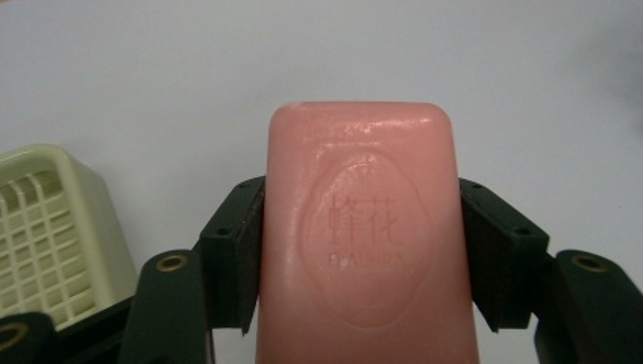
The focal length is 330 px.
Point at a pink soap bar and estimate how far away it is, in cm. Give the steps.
Position in the image: (364, 293)
Edge pixels: (264, 233), (463, 233)
Apparent size = 463 - 264 = 199 px
True size ≈ 4.9 cm
Depth = focal length × true size / apparent size = 330 × 4.9 / 199 = 8.1 cm
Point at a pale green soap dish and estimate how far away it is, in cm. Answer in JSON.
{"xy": [67, 273], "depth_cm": 16.1}
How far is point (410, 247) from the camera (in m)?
0.077
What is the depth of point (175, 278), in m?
0.061
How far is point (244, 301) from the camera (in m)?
0.073
